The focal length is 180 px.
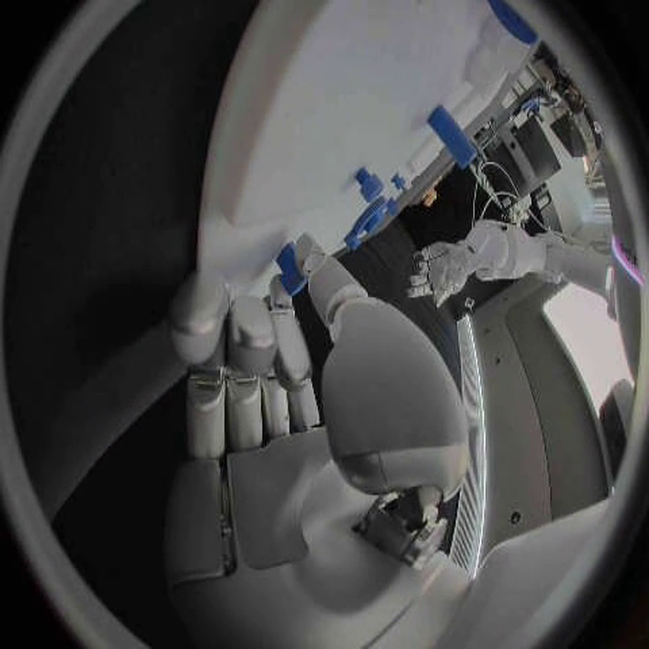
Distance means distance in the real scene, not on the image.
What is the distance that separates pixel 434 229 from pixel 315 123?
2777 mm

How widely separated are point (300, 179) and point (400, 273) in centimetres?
180.3

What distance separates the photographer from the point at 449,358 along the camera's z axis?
1.701 metres

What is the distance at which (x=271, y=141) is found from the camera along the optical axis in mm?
36

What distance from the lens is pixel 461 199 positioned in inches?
67.43

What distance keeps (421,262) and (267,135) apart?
443 mm

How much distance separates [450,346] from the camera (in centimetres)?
185.5

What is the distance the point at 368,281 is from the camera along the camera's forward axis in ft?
4.099

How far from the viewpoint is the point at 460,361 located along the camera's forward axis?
6.268 feet

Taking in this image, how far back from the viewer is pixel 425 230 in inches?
85.60

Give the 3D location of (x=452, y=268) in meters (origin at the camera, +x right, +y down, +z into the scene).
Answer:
(0.311, -0.105, 0.351)

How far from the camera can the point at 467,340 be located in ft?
6.701

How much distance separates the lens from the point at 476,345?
6.065 feet

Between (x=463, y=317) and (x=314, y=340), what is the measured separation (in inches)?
109.41

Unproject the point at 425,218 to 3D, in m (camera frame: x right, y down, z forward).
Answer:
(1.466, -1.176, 2.099)

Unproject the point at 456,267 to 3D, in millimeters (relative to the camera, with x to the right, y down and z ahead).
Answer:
(320, -108, 345)
